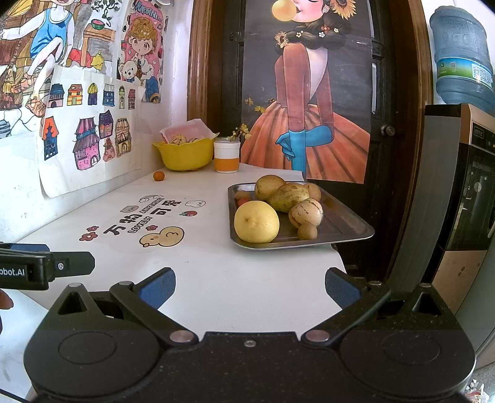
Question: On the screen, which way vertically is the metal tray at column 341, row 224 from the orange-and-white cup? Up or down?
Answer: down

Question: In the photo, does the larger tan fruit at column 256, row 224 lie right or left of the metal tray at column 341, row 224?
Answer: left

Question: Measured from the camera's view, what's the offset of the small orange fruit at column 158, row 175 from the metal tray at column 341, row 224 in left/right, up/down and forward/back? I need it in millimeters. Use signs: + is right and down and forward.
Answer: [-396, -123, 247]

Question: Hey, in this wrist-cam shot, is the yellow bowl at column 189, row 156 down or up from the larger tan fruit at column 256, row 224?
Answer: up

